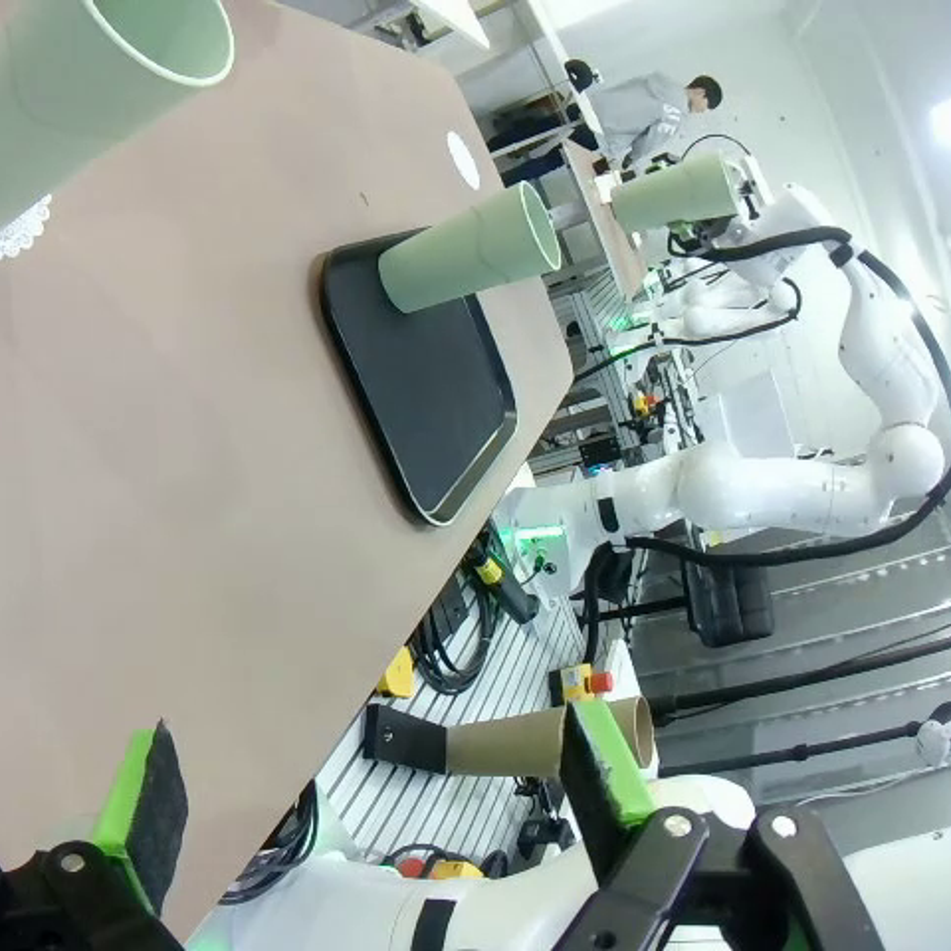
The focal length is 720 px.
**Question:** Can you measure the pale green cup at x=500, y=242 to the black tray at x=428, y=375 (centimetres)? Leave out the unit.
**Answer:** 16.7

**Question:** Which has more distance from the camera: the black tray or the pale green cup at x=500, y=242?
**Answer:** black tray

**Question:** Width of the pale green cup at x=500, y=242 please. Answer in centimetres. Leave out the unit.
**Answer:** 6.7

